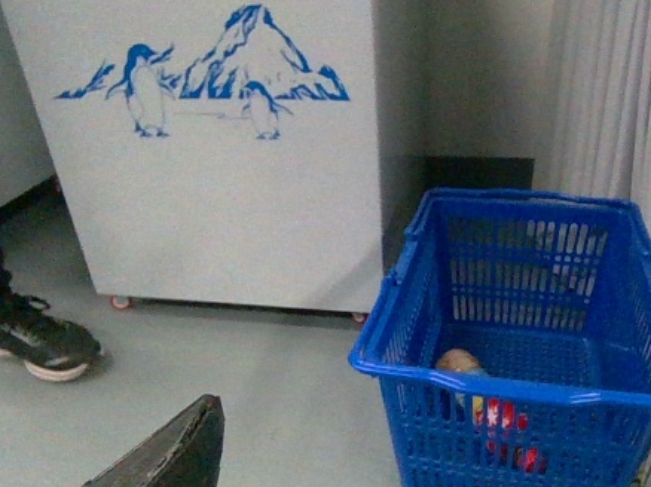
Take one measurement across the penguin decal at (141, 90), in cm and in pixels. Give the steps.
Real size ≈ 8.8 cm
Edges: (115, 85), (173, 96)
Size in the image = sqrt((173 - 115)^2 + (96 - 85)^2) = 59 px
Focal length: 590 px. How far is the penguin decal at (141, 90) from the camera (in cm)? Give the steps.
Depth = focal length * real size / size in the image = 590 * 8.8 / 59 = 88.0 cm
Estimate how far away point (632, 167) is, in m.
0.86
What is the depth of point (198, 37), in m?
0.79
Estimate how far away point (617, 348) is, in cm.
81.5
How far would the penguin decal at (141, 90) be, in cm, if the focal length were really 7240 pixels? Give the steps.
Depth = focal length * real size / size in the image = 7240 * 8.8 / 59 = 1079.9 cm
